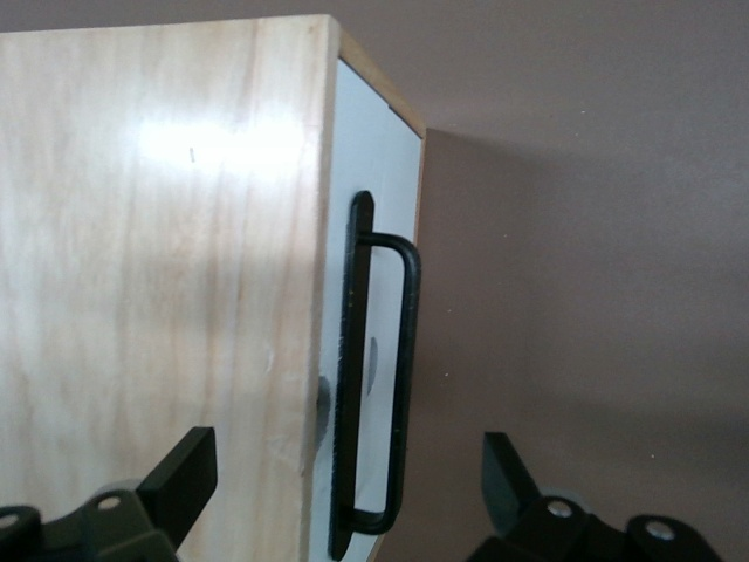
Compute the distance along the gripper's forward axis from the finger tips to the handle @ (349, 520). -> Around 7.5 cm forward.
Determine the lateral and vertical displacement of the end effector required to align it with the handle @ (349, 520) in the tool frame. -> Move 0.5 cm left and 7.2 cm down.
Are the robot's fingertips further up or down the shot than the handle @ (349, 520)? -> The robot's fingertips are further up in the shot.
